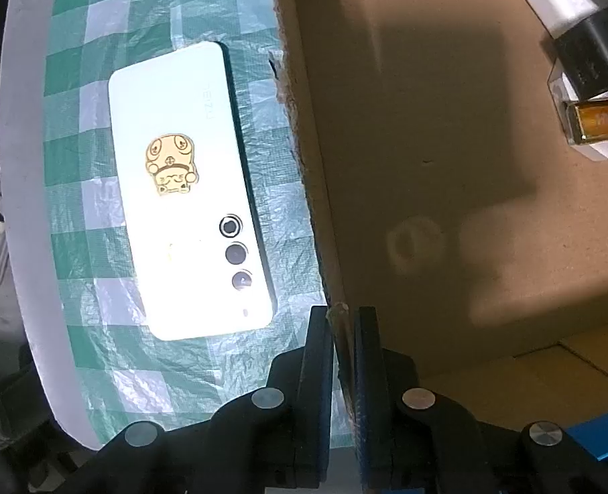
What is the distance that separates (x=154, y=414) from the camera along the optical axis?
241 millimetres

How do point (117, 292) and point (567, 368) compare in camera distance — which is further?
point (117, 292)

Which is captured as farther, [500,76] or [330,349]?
[500,76]

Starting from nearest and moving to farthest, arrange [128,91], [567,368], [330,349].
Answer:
1. [330,349]
2. [567,368]
3. [128,91]

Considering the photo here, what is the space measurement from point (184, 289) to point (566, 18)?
0.269m

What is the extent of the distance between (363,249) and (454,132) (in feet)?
0.267

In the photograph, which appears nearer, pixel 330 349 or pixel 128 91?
pixel 330 349

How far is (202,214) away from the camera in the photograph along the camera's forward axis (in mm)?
220

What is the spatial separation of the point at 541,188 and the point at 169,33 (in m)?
0.238

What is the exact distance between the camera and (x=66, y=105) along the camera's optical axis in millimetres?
223

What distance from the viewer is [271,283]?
0.224 metres

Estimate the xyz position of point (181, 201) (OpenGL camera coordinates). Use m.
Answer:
(-0.068, 0.024, -0.220)

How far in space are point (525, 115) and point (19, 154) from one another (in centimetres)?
32.6

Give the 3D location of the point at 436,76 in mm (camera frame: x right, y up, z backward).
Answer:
(72, 93, -204)

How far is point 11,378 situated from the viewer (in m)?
0.783

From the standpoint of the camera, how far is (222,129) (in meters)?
0.213

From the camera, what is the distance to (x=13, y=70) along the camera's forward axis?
223mm

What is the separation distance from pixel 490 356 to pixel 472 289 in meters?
0.045

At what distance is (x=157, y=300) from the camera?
229mm

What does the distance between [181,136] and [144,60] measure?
0.057 meters

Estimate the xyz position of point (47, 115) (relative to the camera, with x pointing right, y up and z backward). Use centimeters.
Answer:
(-17.2, 8.2, -22.4)

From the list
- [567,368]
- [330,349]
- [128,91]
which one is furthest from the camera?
[128,91]

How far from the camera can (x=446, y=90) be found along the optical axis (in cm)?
20.5
